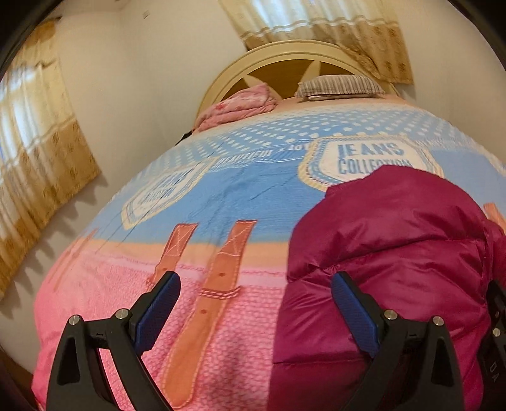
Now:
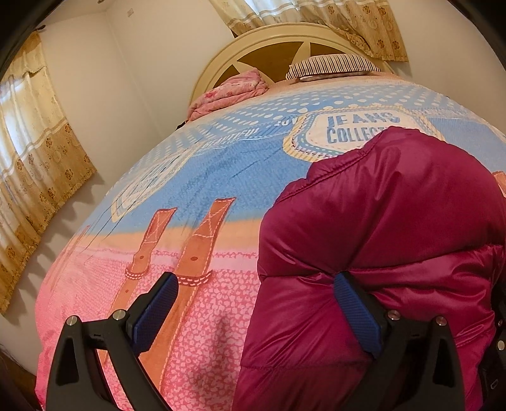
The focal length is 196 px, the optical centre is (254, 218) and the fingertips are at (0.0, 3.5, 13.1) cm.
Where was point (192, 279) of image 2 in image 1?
[221, 293]
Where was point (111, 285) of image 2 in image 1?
[131, 293]
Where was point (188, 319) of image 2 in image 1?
[220, 328]
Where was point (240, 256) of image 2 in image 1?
[266, 274]
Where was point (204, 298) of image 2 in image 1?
[235, 309]
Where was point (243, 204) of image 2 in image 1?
[265, 227]
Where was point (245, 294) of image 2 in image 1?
[272, 306]
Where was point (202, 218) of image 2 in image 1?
[225, 237]
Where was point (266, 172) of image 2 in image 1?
[284, 198]
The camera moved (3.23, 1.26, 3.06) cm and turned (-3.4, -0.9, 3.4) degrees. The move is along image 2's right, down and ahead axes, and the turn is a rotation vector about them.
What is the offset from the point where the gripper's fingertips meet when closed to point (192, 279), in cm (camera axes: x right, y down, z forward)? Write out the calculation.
In image 1: (221, 293)
Lens distortion: too large to triangulate
Depth ~ 17.7 cm
Right of the camera ~ -6.0 cm
Down from the camera ~ 5.9 cm
From the fingertips = (right, down, depth) - fingertips = (-6.0, 5.9, 17.7) - (0.0, 3.5, 13.1) = (-6.0, 2.4, 4.6) cm
Is that point where the fingertips would close? no
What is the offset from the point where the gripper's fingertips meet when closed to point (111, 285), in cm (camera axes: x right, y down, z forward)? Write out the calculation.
In image 1: (131, 293)
Lens distortion: too large to triangulate
Depth ~ 22.1 cm
Right of the camera ~ -21.3 cm
Down from the camera ~ 9.9 cm
From the fingertips = (right, down, depth) - fingertips = (-21.3, 9.9, 22.1) - (0.0, 3.5, 13.1) = (-21.3, 6.4, 9.0) cm
Is that point where the fingertips would close? no
